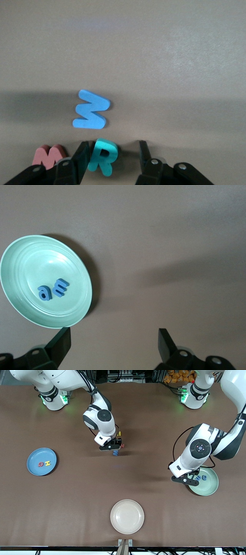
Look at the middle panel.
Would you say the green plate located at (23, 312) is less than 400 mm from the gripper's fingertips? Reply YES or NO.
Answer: YES
